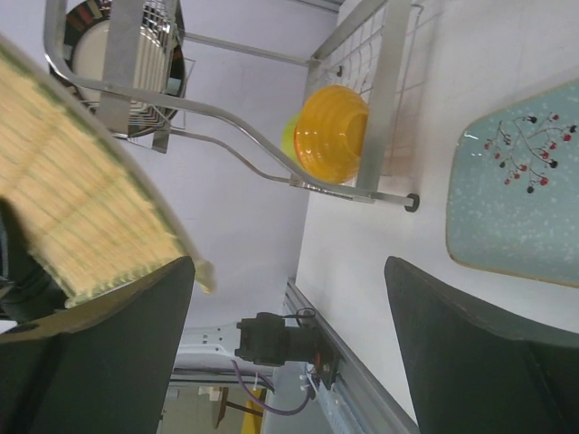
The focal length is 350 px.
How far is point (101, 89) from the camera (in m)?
0.34
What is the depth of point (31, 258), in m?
0.30
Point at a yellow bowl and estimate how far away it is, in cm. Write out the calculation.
Location: (330, 128)
Edge pixels: (295, 127), (363, 139)
Apparent span = √((363 - 295)² + (139 - 127)²) = 69 px
True span ≈ 8.4 cm
Distance from the camera = focal length × true span / apparent span = 350 × 8.4 / 69 = 42.6 cm
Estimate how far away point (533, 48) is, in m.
0.30
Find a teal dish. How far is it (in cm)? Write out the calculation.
Location: (513, 192)
Edge pixels: (512, 106), (512, 274)
Apparent span = 274 - 106 = 168 px
True span ≈ 13.3 cm
Distance from the camera = focal length × true span / apparent span = 350 × 13.3 / 168 = 27.7 cm
